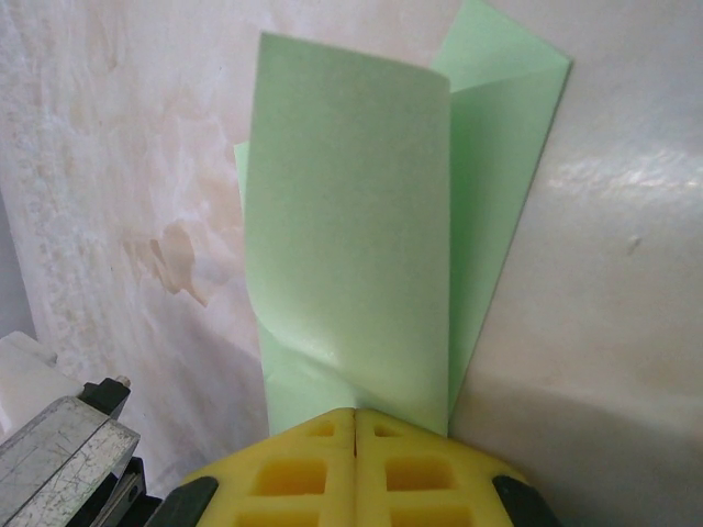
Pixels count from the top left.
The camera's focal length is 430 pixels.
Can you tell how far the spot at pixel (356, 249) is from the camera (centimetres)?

6.5

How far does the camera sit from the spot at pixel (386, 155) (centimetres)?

5.9

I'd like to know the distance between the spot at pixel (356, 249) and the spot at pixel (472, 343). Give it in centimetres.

2.4

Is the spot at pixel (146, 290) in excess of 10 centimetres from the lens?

yes

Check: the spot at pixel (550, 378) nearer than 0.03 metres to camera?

no

